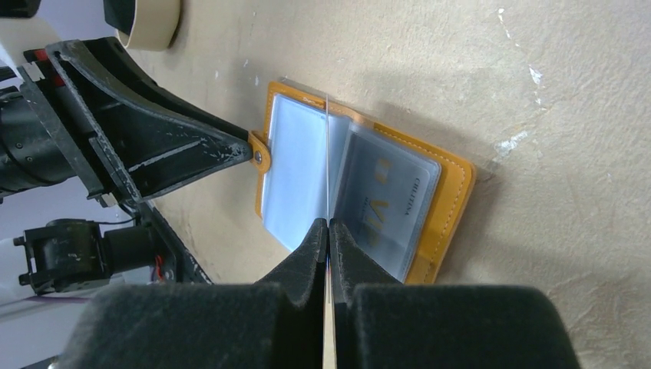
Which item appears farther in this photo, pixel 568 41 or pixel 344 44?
pixel 344 44

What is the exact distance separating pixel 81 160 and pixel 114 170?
1.8 centimetres

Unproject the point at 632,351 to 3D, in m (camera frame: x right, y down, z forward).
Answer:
(0.097, 0.052, 0.107)

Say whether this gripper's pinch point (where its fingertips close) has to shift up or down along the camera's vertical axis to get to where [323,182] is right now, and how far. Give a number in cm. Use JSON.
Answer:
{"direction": "up", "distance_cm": 2.0}

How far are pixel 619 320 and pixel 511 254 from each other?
37 mm

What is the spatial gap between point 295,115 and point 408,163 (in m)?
0.09

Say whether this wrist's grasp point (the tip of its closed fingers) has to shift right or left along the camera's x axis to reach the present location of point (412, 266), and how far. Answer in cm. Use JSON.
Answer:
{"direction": "right", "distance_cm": 3.8}

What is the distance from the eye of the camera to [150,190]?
0.22m

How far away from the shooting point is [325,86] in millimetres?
197

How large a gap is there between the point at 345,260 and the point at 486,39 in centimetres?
10.1

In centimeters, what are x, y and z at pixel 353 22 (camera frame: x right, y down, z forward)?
(1.1, -8.8, 17.5)

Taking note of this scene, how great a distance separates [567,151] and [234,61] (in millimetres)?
245

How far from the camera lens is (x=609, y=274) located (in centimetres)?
10.8

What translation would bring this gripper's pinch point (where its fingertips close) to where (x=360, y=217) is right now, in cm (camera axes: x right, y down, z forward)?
(1.6, -0.1, 2.3)

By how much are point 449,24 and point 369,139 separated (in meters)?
0.06

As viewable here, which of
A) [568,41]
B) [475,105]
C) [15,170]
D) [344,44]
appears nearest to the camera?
[568,41]

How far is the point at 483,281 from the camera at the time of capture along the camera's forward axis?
14.1cm

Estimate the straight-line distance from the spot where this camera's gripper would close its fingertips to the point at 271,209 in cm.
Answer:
9.5

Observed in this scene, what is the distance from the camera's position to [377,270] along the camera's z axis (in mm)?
87

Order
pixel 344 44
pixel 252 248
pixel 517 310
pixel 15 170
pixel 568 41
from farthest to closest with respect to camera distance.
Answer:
pixel 252 248
pixel 15 170
pixel 344 44
pixel 568 41
pixel 517 310

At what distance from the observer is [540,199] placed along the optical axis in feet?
0.40

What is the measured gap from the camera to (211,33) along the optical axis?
298 mm

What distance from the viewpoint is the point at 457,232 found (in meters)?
0.15

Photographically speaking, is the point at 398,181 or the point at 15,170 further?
the point at 15,170

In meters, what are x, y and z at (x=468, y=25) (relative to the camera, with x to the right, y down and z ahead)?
(0.054, -0.065, 0.132)

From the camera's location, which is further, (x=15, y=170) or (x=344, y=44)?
(x=15, y=170)

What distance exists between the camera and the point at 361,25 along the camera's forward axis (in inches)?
6.74
